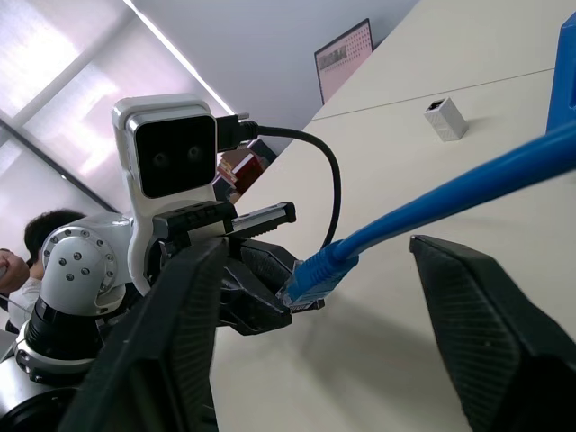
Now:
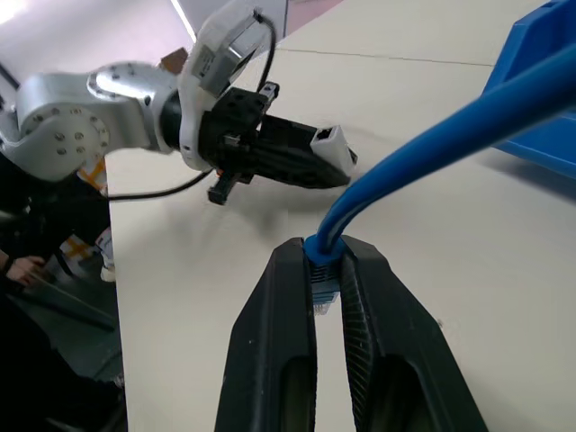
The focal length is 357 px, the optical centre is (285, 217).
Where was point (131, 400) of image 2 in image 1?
out of view
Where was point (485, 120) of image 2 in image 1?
on the gripper
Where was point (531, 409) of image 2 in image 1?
out of view
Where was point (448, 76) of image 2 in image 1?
[512, 96]
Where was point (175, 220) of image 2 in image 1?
hidden
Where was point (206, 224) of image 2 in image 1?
hidden
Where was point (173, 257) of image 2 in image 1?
[262, 363]
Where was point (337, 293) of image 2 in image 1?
on the gripper
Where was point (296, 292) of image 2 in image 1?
on the gripper
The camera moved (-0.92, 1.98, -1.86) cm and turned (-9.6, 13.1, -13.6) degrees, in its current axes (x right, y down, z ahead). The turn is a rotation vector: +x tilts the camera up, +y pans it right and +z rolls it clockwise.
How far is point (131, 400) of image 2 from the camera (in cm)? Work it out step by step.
Match in image 1: out of view, so can't triangulate
Estimated depth ≈ 22.2 cm
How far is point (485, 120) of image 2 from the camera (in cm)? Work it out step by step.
Match in image 1: it moves with the camera, so can't triangulate
Estimated depth ≈ 4.6 cm
